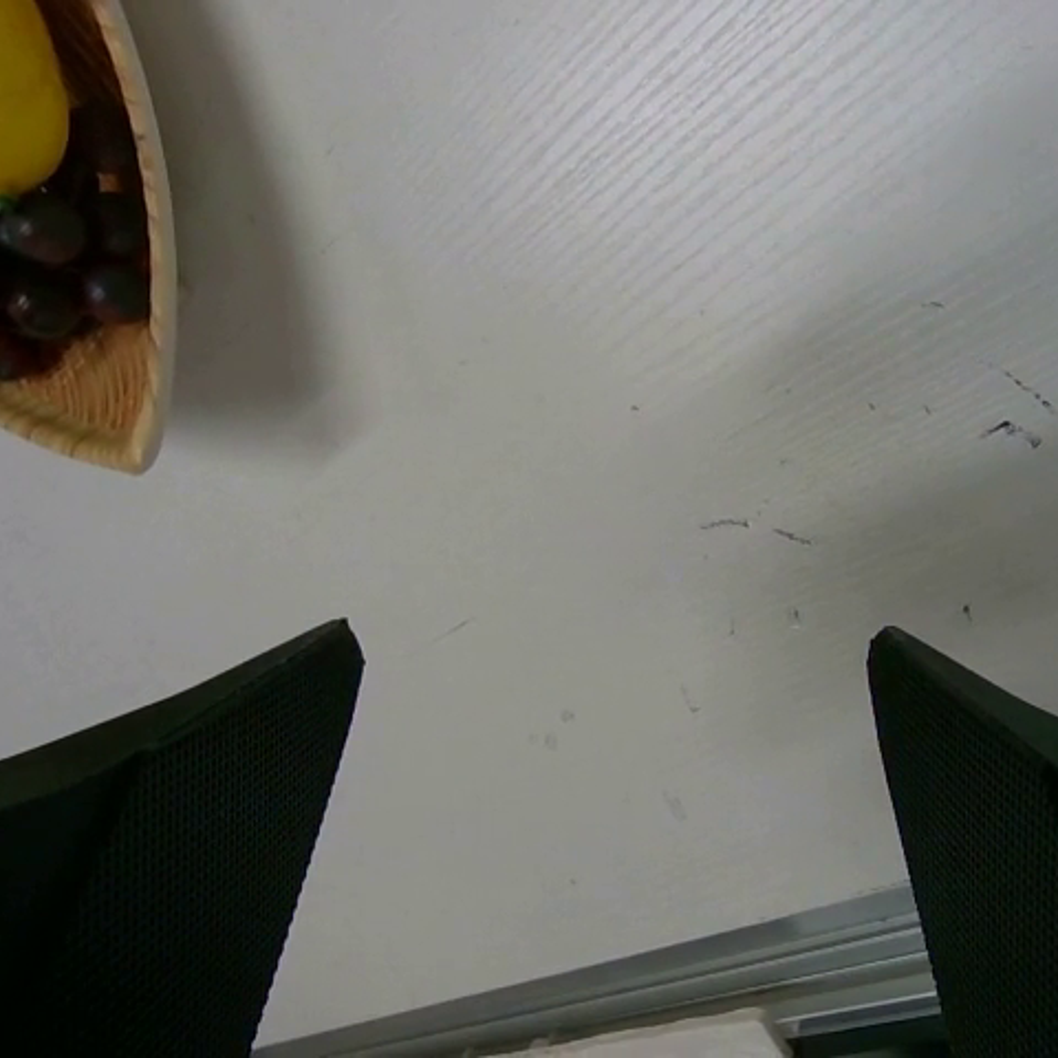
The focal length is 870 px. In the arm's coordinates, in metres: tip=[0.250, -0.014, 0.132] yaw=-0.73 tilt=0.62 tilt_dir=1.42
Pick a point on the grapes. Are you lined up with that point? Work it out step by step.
Grapes: pixel (42, 276)
Going straight down, the gripper lands at: (776, 459)
Offset right in the picture ≈ -0.220 m
Offset up in the picture ≈ 0.048 m
Picture right, in the arm's axes = (cos(yaw), sin(yaw)) = (cos(-0.73), sin(-0.73)) = (0.745, -0.667)
Picture up, in the arm's axes = (-sin(yaw), cos(yaw)) = (0.667, 0.745)
Move = offset right × picture right + offset up × picture up = -0.220 × (0.745, -0.667) + 0.048 × (0.667, 0.745) = (-0.132, 0.182) m
Target = tip + move = (0.250, -0.014) + (-0.132, 0.182) = (0.118, 0.168) m
Length of the move = √((-0.132)² + 0.182²) = 0.225 m
Lined up (within 0.02 m)? 0.225 ≥ 0.02, so no
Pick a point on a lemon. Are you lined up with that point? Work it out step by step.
Lemon: pixel (1, 100)
Going straight down, the gripper lands at: (776, 459)
Offset right in the picture ≈ -0.204 m
Offset up in the picture ≈ 0.096 m
Picture right, in the arm's axes = (cos(yaw), sin(yaw)) = (cos(-0.73), sin(-0.73)) = (0.745, -0.667)
Picture up, in the arm's axes = (-sin(yaw), cos(yaw)) = (0.667, 0.745)
Move = offset right × picture right + offset up × picture up = -0.204 × (0.745, -0.667) + 0.096 × (0.667, 0.745) = (-0.088, 0.208) m
Target = tip + move = (0.250, -0.014) + (-0.088, 0.208) = (0.162, 0.194) m
Length of the move = √((-0.088)² + 0.208²) = 0.226 m
Lined up (within 0.02 m)? 0.226 ≥ 0.02, so no
